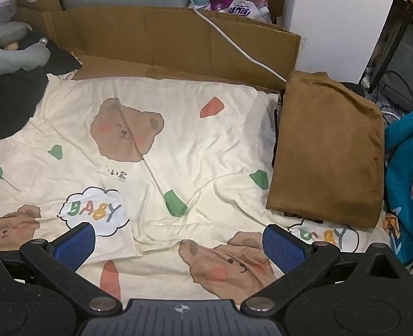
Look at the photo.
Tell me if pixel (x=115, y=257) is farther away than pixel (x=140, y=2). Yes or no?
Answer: No
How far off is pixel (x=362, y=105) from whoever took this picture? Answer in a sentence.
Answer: The distance from the camera to pixel (x=362, y=105) comes out to 56.3 cm.
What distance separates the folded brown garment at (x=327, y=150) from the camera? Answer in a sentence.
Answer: The depth of the folded brown garment at (x=327, y=150) is 53.8 cm.
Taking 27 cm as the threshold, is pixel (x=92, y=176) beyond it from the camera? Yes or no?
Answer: Yes
